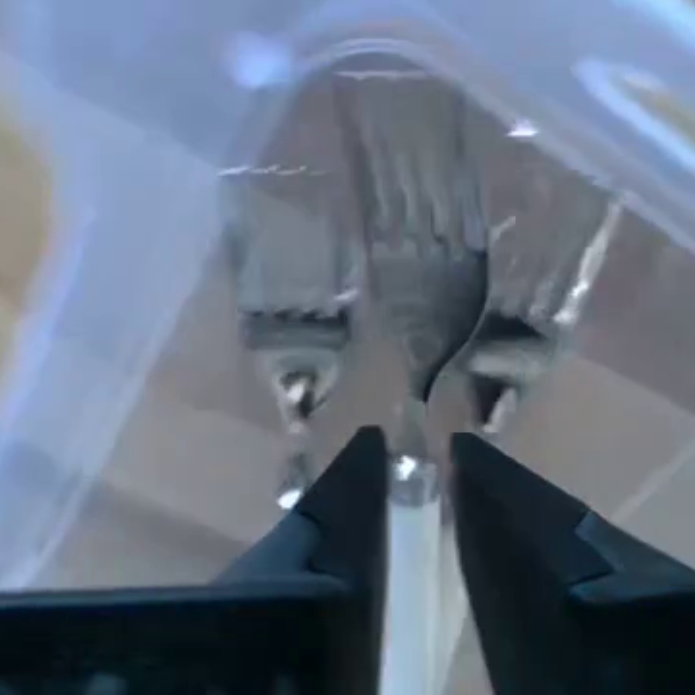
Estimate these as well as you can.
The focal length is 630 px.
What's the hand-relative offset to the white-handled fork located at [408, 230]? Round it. 0 centimetres left / 3 centimetres up / 3 centimetres forward
